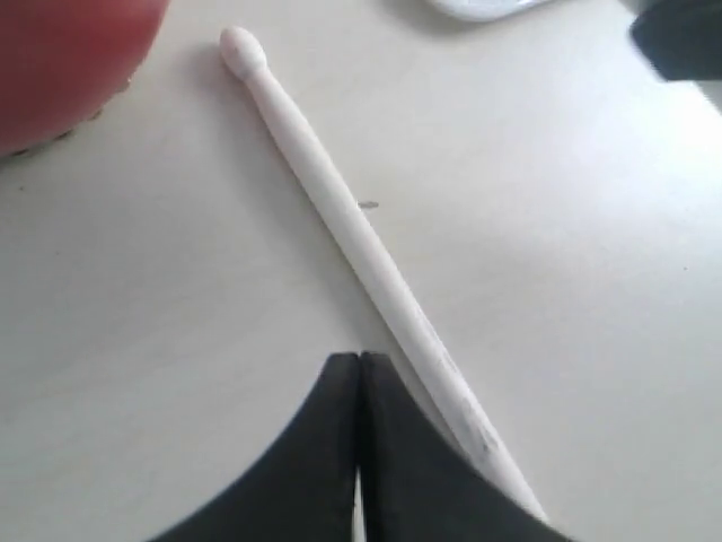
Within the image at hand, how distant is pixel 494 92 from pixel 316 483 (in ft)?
0.658

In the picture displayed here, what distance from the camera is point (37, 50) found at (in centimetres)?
12.3

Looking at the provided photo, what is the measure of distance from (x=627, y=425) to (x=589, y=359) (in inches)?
1.22

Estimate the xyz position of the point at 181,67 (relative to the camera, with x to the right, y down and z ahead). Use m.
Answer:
(-0.063, -0.063, 0.197)

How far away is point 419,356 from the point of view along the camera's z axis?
8.11 inches

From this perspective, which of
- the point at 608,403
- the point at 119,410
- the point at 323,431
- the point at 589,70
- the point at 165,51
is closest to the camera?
the point at 323,431

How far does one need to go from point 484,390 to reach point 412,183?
84mm

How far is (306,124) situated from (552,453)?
6.18 inches

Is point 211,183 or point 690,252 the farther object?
point 690,252

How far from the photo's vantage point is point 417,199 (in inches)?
8.51

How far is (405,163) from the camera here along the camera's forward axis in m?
0.217

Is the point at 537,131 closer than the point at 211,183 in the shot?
No

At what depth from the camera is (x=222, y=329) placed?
0.612 ft

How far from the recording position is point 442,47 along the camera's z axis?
23.1cm

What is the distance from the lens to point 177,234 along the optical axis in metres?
0.187

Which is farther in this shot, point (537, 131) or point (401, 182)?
point (537, 131)

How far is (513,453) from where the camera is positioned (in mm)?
212

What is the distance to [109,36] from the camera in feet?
0.444

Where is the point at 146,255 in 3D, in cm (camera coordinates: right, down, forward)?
(-7.0, 0.3, 18.3)

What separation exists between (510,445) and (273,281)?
109 mm

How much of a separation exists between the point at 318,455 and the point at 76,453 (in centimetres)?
12.5

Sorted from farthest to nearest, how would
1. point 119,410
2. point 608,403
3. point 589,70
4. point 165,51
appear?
point 589,70
point 608,403
point 165,51
point 119,410

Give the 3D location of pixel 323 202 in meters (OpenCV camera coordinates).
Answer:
(-0.013, -0.016, 0.204)
